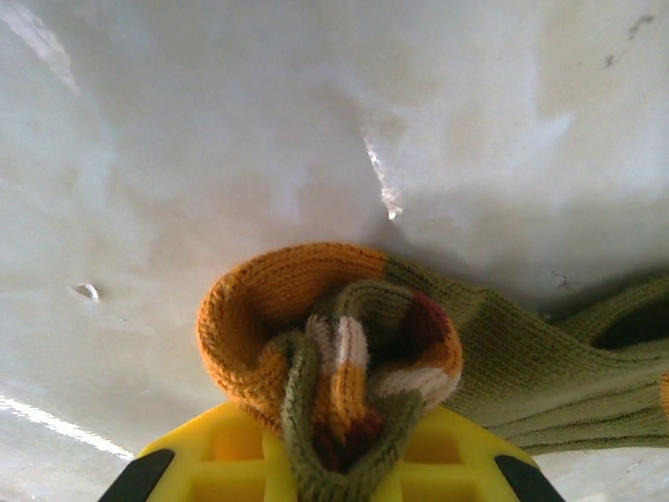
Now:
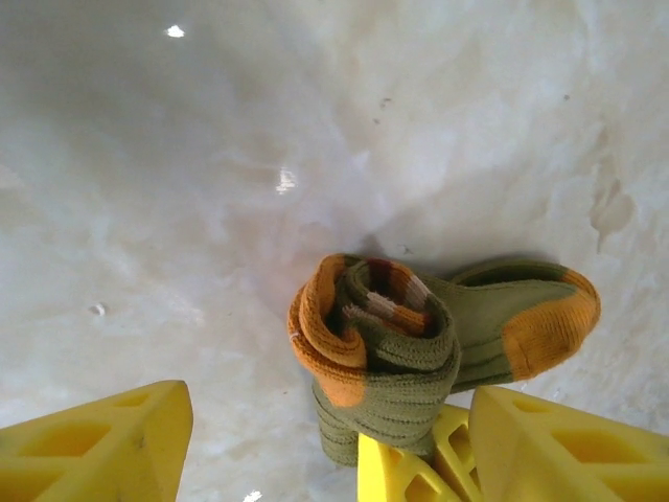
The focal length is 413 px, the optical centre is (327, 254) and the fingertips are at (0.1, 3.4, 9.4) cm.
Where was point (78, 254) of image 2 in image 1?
[60, 205]
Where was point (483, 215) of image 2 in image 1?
out of view
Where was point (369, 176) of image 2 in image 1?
[557, 158]
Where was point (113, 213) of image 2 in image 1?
[119, 149]
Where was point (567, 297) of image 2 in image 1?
out of view
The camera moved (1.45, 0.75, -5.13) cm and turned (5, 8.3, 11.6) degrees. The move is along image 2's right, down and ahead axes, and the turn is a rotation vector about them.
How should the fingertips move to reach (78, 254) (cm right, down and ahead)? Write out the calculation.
Same point in image 1: (60, 205)
Lens distortion: small
Without the rotation = (60, 205) rotated by (-5, -8.3, -11.6) degrees = (-35, 305)
Parallax in x = -35 - 78 = -113 px
Pixels from centre = -35 - 327 = -362 px
Depth = (focal length * move right - pixels from centre * move ahead) / parallax = (413 * 1.45 - (-362) * (-5.13)) / (-113) = (598.85 - 1857.06) / (-113) = -1258.21 / (-113) = 11.1 cm
Right of the camera = (x - centre x) * depth / focal length = (78 - 327) * 11.1 / 413 = -6.7 cm
Down from the camera = (y - centre y) * depth / focal length = (254 - 254) * 11.1 / 413 = 0.0 cm
Offset = (right, down, depth) - fingertips = (-6.7, 0.0, 11.1) - (0.1, 3.4, 9.4) = (-6.8, -3.4, 1.7) cm
If I closed now, would that point be between the fingertips? no
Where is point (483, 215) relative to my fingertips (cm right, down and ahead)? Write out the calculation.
Same point in image 1: out of view, so can't triangulate
Depth by eye ~ 17.0 cm
Right of the camera = (x - centre x) * depth / focal length = (483 - 327) * 17.0 / 413 = 6.4 cm
Down from the camera = (y - centre y) * depth / focal length = (215 - 254) * 17.0 / 413 = -1.6 cm
Offset = (right, down, depth) - fingertips = (6.4, -1.6, 17.0) - (0.1, 3.4, 9.4) = (6.3, -5.0, 7.6) cm
If I closed now, would that point be between the fingertips? no
